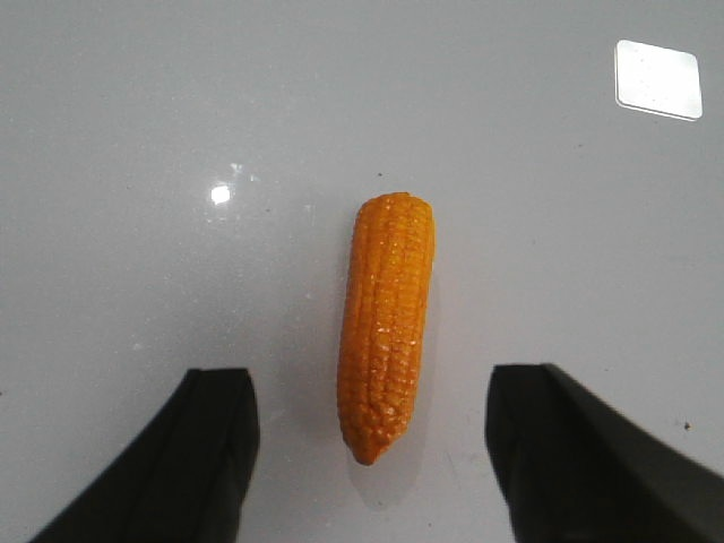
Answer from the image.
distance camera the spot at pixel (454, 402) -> Approx. 28.5 centimeters.
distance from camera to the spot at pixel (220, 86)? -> Approx. 36.3 centimeters.
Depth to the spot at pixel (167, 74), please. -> Approx. 36.3 centimeters.
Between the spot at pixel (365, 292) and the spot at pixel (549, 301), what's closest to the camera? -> The spot at pixel (365, 292).
